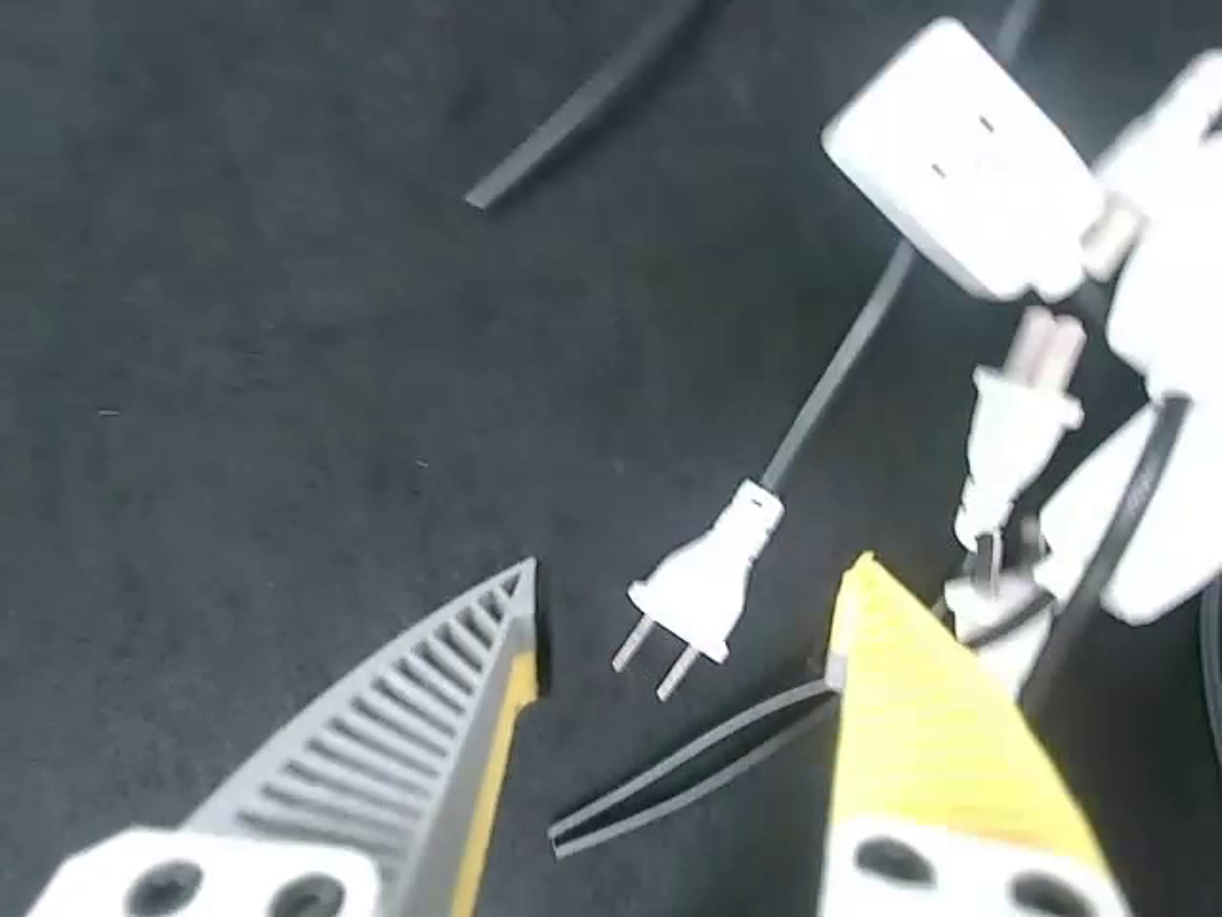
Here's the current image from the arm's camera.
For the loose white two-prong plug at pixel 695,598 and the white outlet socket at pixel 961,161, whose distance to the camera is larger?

The loose white two-prong plug.

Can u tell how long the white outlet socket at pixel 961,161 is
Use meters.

Approx. 0.057 meters.

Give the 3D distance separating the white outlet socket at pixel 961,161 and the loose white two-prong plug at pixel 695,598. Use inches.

Approx. 4.1 inches.

